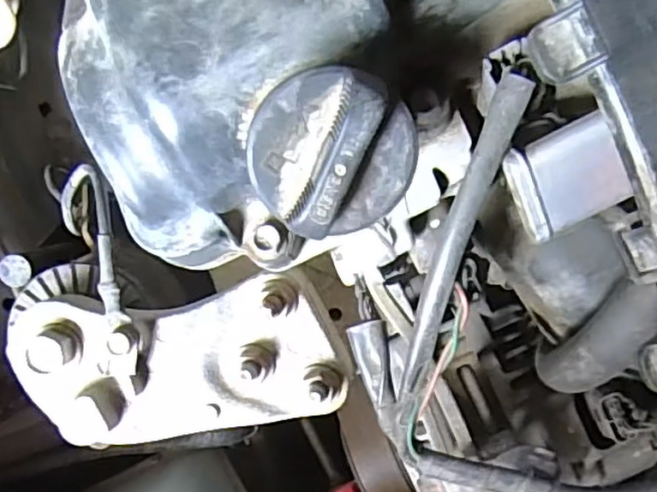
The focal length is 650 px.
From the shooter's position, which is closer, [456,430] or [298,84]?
[298,84]

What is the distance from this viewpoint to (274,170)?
181mm

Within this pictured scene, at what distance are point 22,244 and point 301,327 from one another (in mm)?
200

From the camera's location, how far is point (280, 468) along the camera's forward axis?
0.42 metres

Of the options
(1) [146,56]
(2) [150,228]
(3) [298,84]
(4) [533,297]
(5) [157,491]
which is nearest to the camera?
(3) [298,84]

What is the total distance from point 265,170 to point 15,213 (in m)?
0.28

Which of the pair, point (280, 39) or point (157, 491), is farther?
point (157, 491)

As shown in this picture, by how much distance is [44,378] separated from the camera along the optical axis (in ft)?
0.90

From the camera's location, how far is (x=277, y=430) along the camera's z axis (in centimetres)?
42.0

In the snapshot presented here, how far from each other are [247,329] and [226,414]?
3.9 centimetres

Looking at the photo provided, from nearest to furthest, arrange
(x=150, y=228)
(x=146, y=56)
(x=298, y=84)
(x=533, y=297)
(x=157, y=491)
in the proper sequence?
1. (x=298, y=84)
2. (x=146, y=56)
3. (x=150, y=228)
4. (x=533, y=297)
5. (x=157, y=491)

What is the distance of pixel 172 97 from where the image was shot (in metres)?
0.20

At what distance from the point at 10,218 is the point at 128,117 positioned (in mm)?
229

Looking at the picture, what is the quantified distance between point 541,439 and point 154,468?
23.2 cm

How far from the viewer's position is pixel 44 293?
12.14 inches

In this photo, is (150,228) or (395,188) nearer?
(395,188)

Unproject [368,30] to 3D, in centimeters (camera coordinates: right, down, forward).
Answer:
(1.2, -6.4, 19.2)

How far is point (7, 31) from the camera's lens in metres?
0.20

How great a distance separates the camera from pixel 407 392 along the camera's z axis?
23.1 cm

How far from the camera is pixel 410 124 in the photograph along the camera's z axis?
0.18m

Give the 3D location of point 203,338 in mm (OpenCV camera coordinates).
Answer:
(-55, 41, 285)

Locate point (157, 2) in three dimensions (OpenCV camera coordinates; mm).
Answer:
(-52, -74, 197)

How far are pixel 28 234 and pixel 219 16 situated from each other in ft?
0.84
